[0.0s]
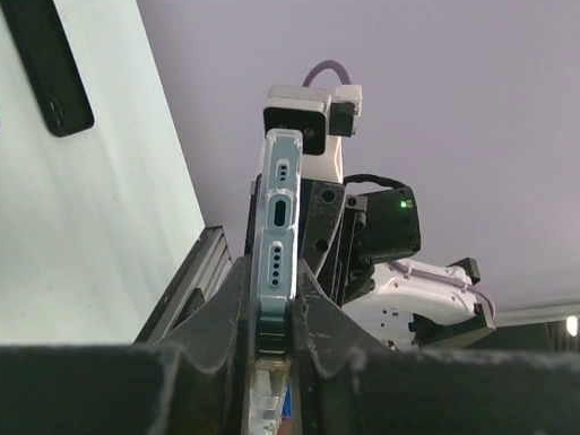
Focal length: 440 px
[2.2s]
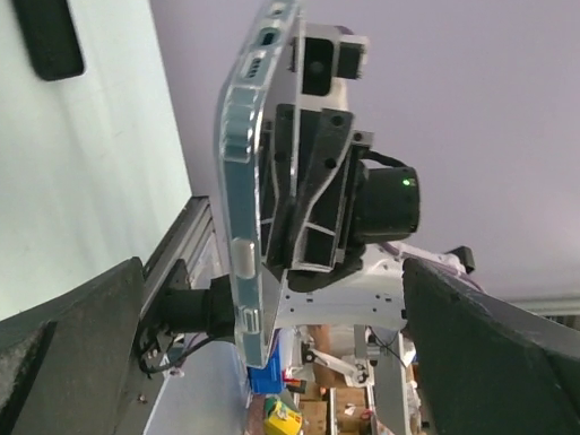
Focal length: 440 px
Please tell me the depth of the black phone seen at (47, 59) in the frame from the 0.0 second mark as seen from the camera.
446 mm
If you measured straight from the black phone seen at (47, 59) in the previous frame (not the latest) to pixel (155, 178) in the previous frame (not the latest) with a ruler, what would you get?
260 mm
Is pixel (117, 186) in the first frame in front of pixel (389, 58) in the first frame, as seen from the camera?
yes
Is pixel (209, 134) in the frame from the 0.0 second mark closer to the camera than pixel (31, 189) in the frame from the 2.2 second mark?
no
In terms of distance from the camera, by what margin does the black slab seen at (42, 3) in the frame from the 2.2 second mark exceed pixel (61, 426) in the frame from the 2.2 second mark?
305 mm
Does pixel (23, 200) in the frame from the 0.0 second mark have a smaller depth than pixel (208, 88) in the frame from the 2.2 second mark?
yes
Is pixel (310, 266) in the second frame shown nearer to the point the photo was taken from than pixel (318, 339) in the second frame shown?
yes
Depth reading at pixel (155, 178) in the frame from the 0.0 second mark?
681 mm
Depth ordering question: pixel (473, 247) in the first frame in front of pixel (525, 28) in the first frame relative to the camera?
no
